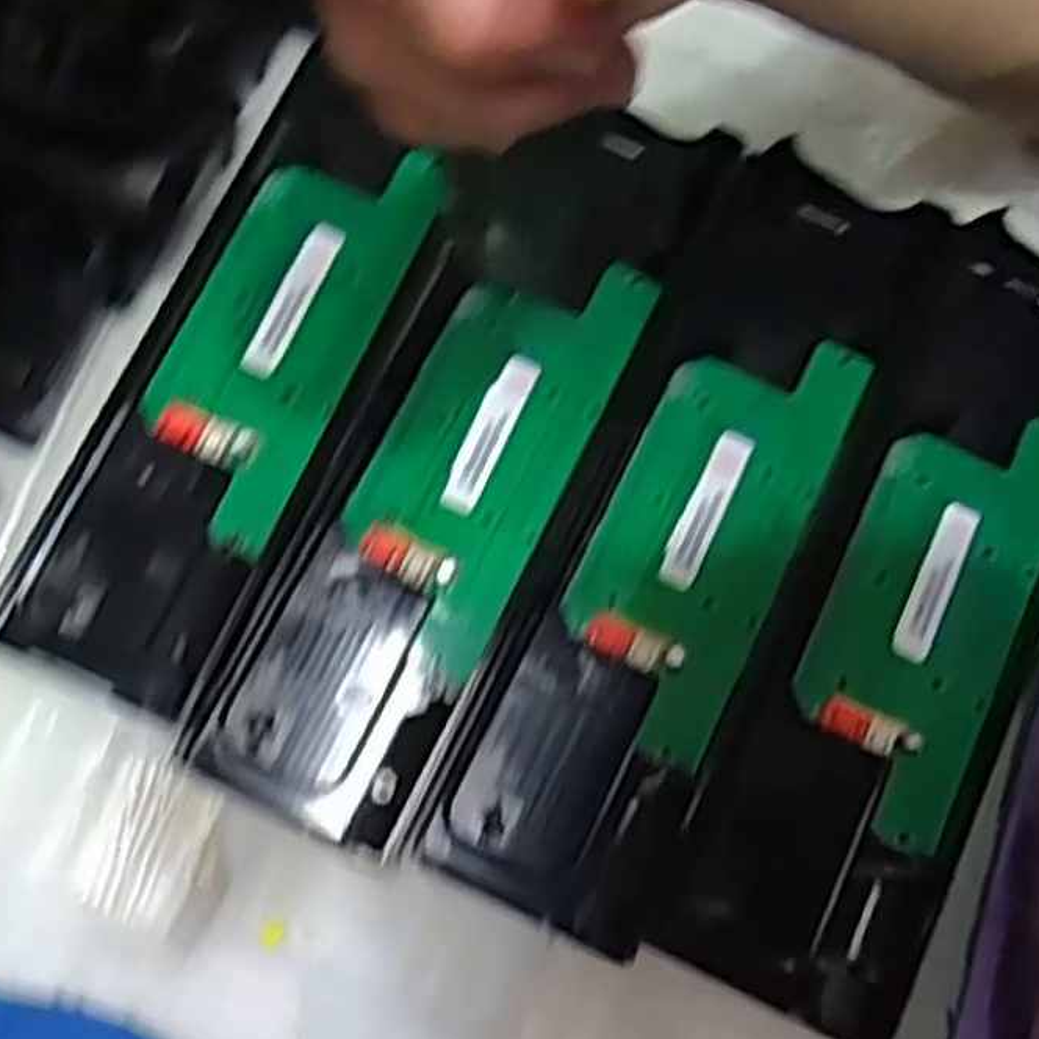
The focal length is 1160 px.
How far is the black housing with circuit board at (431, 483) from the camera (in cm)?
34.4
